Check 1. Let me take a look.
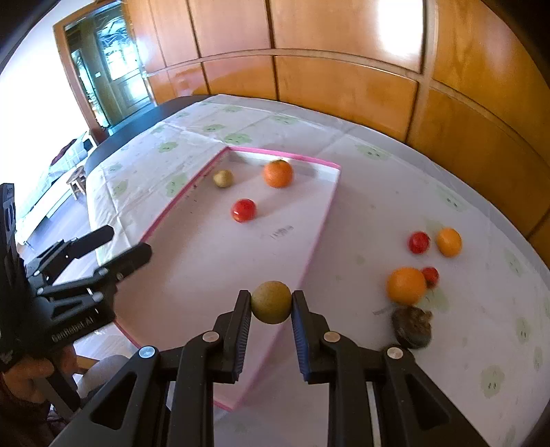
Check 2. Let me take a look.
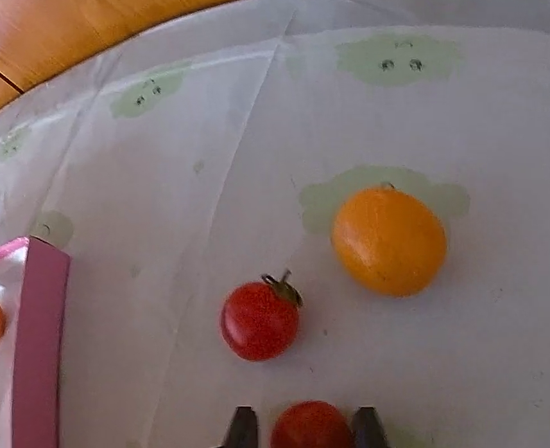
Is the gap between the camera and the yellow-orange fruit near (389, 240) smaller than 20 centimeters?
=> Yes
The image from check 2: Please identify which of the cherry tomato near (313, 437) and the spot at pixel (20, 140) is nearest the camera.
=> The cherry tomato near (313, 437)
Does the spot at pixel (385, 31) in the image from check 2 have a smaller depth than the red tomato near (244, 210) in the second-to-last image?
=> Yes
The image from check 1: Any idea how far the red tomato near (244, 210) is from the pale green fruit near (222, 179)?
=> Approx. 7.2 centimeters
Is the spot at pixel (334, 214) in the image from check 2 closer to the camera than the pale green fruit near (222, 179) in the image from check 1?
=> Yes
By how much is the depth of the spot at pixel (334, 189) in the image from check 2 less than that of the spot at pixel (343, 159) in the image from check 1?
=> 15.3 centimeters
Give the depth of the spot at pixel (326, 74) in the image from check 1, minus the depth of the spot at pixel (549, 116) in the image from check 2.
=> 22.2 centimeters
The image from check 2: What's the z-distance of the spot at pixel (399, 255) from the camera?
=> Approx. 11.6 centimeters
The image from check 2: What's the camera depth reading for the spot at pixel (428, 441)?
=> Approx. 10.5 centimeters
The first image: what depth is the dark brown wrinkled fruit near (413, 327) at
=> Approx. 14.5 centimeters
